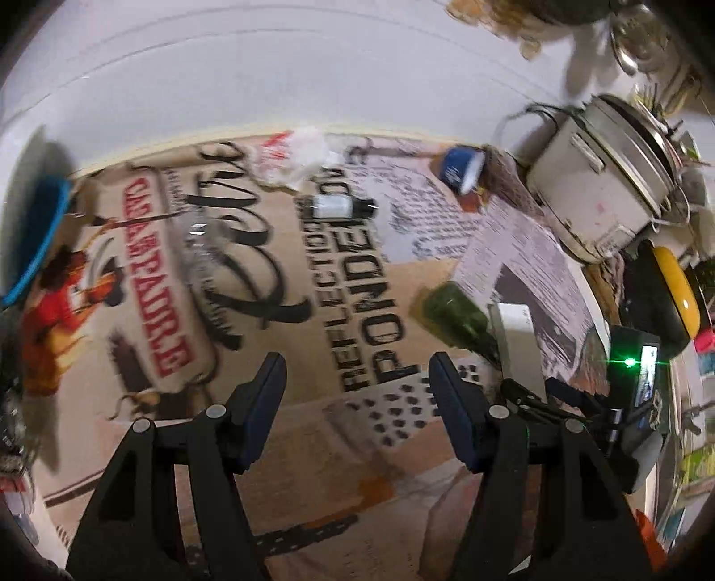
In terms of distance to the camera, between pixel (410, 390) and pixel (230, 434) the larger belongs to pixel (410, 390).
In terms of distance to the camera, between pixel (285, 80) and pixel (511, 208) the larger belongs to pixel (511, 208).
In terms of distance to the camera, between pixel (487, 374) and pixel (402, 149) the larger belongs to pixel (402, 149).
From where the picture was taken, pixel (195, 149) is about 24.1 centimeters away.
distance from pixel (410, 390) to pixel (285, 80) is roughly 32.7 centimeters
